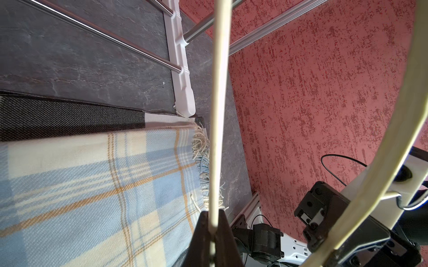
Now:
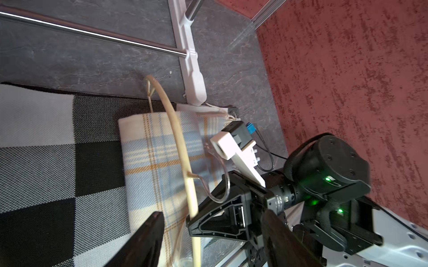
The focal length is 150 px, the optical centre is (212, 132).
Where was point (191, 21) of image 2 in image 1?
[187, 43]
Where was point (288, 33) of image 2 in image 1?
[251, 68]
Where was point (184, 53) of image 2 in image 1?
[179, 68]
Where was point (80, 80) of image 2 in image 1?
[80, 76]
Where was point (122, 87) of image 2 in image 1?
[121, 90]
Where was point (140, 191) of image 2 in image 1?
[140, 195]
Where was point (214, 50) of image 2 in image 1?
[198, 69]
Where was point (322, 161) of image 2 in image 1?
moved
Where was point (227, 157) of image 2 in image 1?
moved
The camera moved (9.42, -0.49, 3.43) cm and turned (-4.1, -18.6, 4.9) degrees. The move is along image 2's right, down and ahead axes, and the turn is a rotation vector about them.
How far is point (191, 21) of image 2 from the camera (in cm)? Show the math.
Match in image 1: (187, 43)
Lens distortion: small, but non-square pixels can throw off triangulation
Depth: about 36.3 cm
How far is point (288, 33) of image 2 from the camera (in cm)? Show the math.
Match in image 1: (251, 68)
Lens distortion: small, but non-square pixels can throw off triangulation
Depth: about 62.4 cm
